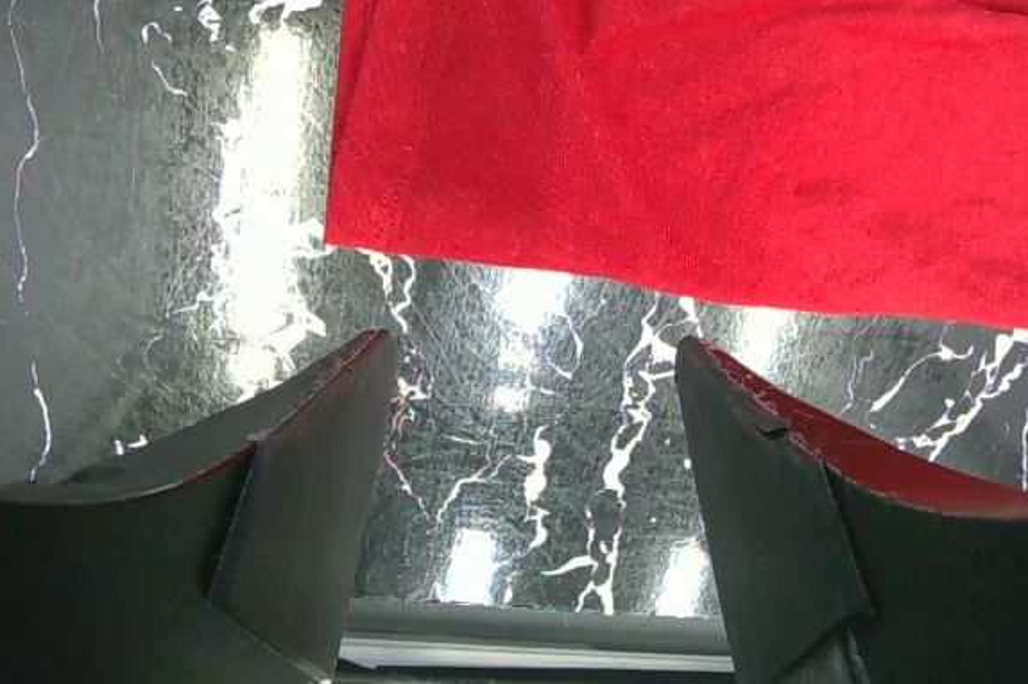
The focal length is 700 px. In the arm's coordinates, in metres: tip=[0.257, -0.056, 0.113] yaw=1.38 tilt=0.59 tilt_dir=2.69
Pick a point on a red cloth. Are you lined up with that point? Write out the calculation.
Red cloth: pixel (758, 65)
Going straight down, the gripper lands at: (490, 235)
Offset right in the image ≈ 0.092 m
Offset up in the image ≈ 0.056 m
Image right, in the arm's axes = (cos(yaw), sin(yaw)) = (cos(1.38), sin(1.38)) = (0.190, 0.982)
Image up, in the arm's axes = (-sin(yaw), cos(yaw)) = (-0.982, 0.190)
Move = offset right * image right + offset up * image up = 0.092 * (0.190, 0.982) + 0.056 * (-0.982, 0.190) = (-0.038, 0.101) m
Goal = tip + move = (0.257, -0.056) + (-0.038, 0.101) = (0.219, 0.045) m
Distance to move = sqrt((-0.038)^2 + 0.101^2) = 0.108 m
Lined up (within 0.02 m)? 0.108 >= 0.02, so no
